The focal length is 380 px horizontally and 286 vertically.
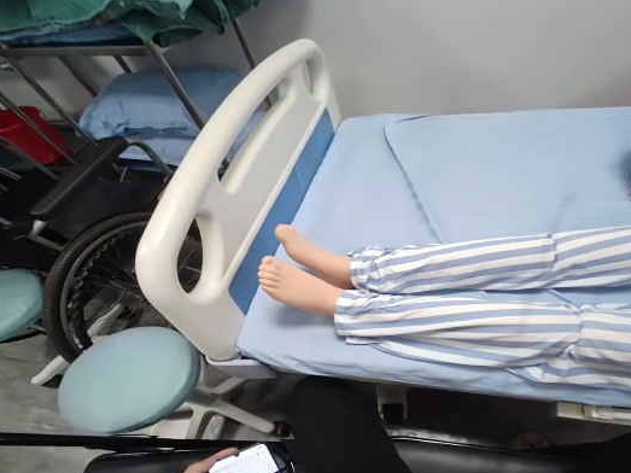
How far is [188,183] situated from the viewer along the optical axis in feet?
1.80

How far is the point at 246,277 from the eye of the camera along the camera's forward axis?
66.8 cm

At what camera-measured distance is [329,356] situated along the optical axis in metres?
0.56

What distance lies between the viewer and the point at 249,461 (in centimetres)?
39.6

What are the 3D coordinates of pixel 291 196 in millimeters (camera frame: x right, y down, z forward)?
(-47, -100, 841)

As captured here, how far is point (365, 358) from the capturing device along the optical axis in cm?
54.8

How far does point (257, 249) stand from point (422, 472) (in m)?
0.56

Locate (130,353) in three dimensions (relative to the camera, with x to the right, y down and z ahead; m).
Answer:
(-0.385, 0.319, 0.768)

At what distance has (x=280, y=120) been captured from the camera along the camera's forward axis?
793 millimetres

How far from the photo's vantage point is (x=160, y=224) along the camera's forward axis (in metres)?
0.51

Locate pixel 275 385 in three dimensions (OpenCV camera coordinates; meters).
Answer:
(-0.124, 0.582, 1.039)

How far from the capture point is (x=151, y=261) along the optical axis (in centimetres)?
48.9

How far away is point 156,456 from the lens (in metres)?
0.62

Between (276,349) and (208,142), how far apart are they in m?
0.41

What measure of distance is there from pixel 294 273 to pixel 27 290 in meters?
0.85
